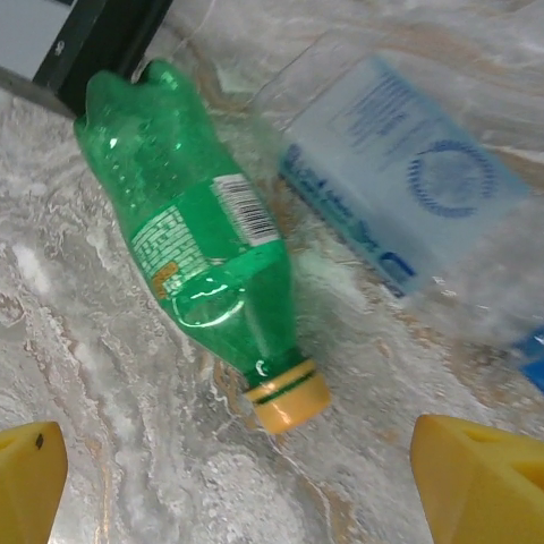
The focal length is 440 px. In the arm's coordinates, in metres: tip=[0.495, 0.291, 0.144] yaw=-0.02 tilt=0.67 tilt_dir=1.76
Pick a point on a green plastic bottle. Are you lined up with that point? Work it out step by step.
Green plastic bottle: at (193, 232)
Spot straight below the gripper: (270, 407)
Gap right in the image: about -0.023 m
Gap up in the image: about 0.063 m
Image right, in the arm's axes = (cos(yaw), sin(yaw)) = (cos(-0.02), sin(-0.02)) = (1.000, -0.020)
Image up, in the arm's axes = (-sin(yaw), cos(yaw)) = (0.020, 1.000)
Move = gap right * image right + gap up * image up = -0.023 * (1.000, -0.020) + 0.063 * (0.020, 1.000) = (-0.022, 0.063) m
New position = tip + move = (0.495, 0.291) + (-0.022, 0.063) = (0.473, 0.354) m
Distance to move = sqrt((-0.022)^2 + 0.063^2) = 0.067 m
Lined up (within 0.02 m)? 0.067 >= 0.02, so no
